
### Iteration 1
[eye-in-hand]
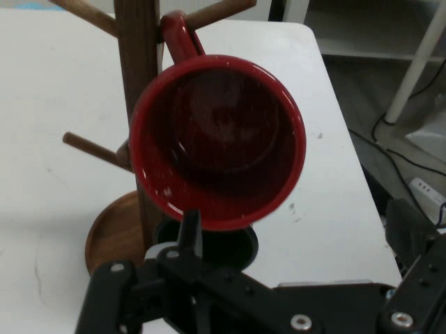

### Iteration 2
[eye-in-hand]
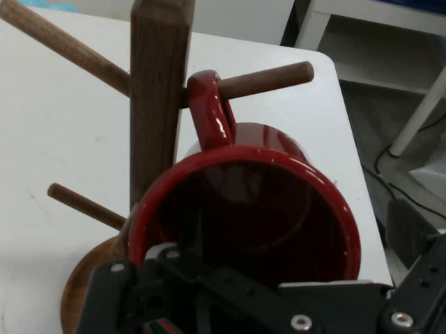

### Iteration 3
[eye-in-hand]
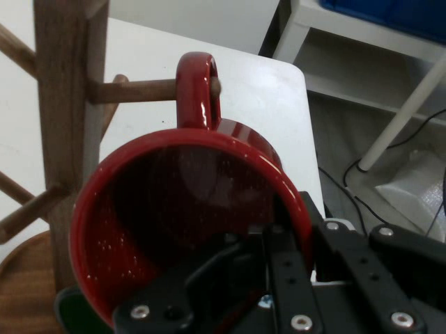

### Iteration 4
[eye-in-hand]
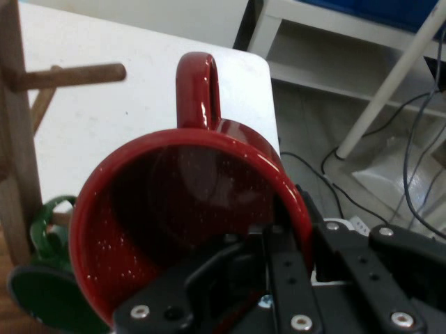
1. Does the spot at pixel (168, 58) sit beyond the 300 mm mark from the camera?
yes
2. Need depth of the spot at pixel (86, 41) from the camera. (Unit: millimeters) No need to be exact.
638 mm
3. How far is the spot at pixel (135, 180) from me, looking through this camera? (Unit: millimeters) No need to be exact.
208 mm
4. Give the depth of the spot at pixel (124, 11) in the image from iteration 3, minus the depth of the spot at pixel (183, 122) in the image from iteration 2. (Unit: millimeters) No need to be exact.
466 mm
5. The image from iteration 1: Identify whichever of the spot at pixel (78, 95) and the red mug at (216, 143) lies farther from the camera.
the spot at pixel (78, 95)
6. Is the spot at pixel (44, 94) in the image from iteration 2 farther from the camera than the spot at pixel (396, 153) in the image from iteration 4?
no
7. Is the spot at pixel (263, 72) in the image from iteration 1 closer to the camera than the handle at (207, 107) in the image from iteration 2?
no
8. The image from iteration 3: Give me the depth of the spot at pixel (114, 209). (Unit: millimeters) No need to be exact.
197 mm
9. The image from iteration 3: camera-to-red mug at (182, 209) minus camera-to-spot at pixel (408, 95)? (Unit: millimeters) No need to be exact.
-1131 mm
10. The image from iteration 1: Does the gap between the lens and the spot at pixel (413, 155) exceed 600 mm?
yes
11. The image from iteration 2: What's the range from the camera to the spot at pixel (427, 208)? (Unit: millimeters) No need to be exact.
1194 mm
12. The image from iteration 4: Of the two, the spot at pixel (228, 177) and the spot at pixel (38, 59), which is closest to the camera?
the spot at pixel (228, 177)
